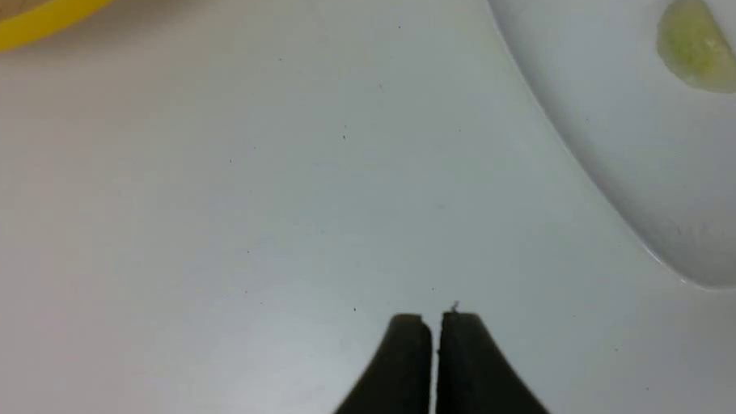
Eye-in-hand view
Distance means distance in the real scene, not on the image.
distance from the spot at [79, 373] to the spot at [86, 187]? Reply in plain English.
~0.10 m
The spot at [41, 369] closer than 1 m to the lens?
Yes
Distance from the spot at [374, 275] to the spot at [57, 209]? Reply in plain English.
Best guess: 0.18 m.
